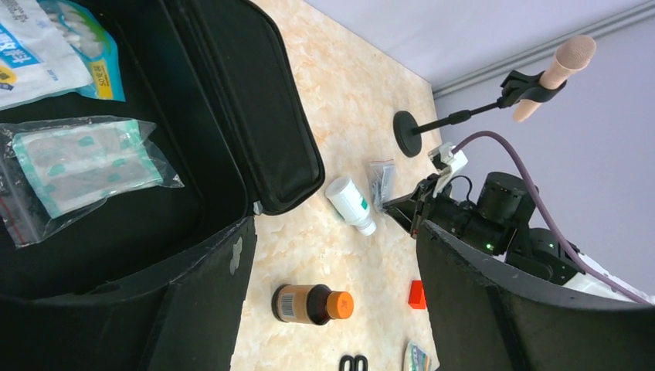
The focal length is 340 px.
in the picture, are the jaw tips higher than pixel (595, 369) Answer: Yes.
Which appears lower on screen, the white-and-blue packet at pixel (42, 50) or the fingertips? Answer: The fingertips.
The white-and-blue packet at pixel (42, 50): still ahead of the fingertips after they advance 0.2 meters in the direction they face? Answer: no
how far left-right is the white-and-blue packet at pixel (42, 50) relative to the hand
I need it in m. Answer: 0.209 meters left.
